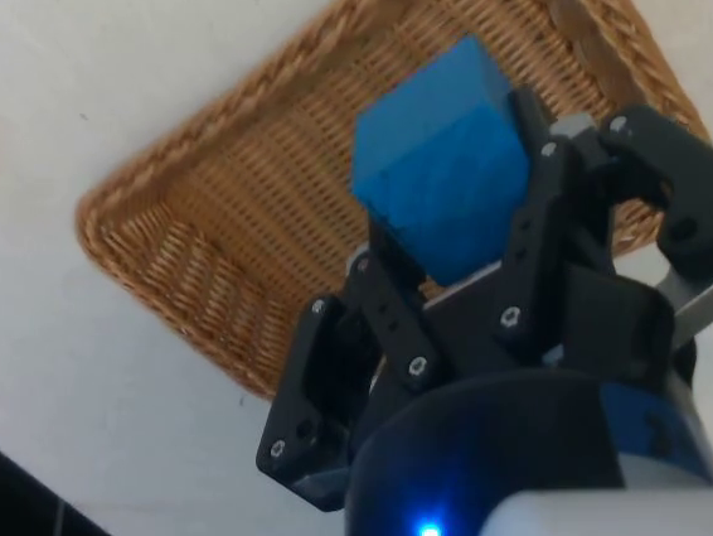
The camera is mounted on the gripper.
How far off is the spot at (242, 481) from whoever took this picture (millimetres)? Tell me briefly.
The scene depth at the spot at (242, 481) is 653 millimeters.
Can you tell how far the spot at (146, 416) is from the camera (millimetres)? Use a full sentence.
The estimated depth of the spot at (146, 416) from the camera is 609 millimeters.
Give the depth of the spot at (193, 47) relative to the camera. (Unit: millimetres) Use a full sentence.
Relative to the camera, the spot at (193, 47) sits at a depth of 414 millimeters.
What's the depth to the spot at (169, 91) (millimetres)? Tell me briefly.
The depth of the spot at (169, 91) is 431 millimeters.
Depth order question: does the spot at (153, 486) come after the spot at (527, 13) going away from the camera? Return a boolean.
true
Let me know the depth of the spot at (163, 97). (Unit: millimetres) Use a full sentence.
Relative to the camera, the spot at (163, 97) sits at a depth of 434 millimeters.
